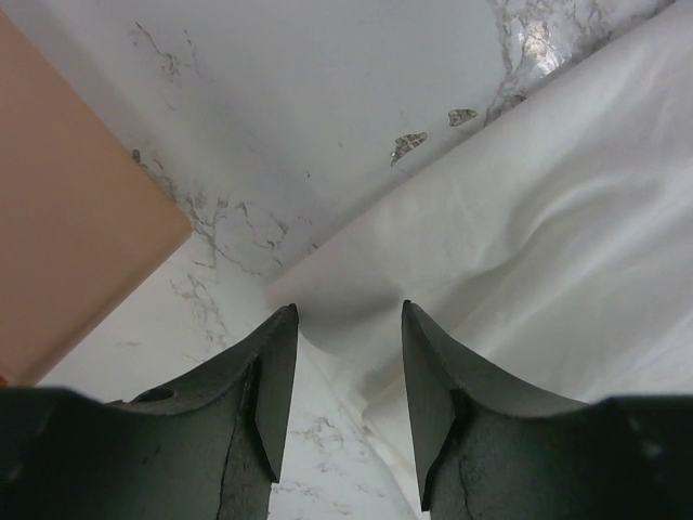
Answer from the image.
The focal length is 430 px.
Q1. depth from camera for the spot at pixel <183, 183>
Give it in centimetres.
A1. Depth: 15.3 centimetres.

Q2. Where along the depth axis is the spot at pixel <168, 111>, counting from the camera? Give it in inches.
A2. Maybe 5.6 inches.

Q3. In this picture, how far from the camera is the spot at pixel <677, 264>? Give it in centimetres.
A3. I'd estimate 14.9 centimetres.

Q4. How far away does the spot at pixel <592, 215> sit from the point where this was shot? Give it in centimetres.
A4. It's 14.1 centimetres away.

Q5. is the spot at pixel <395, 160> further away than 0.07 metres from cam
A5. yes

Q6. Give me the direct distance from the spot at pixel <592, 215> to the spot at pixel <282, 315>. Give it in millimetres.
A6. 108 millimetres

